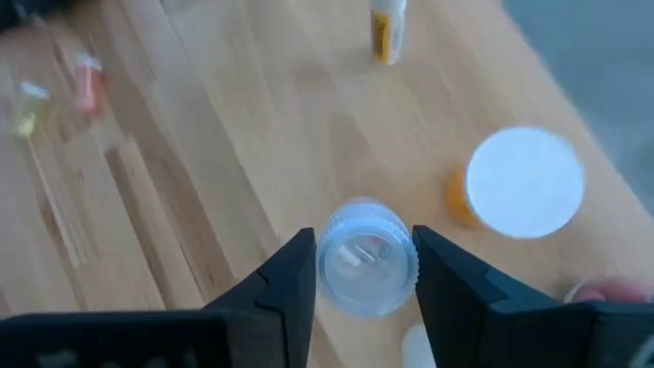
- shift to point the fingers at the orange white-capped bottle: right: 6.4 centimetres, up: 0.7 centimetres
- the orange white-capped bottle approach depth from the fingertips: 2.9 centimetres
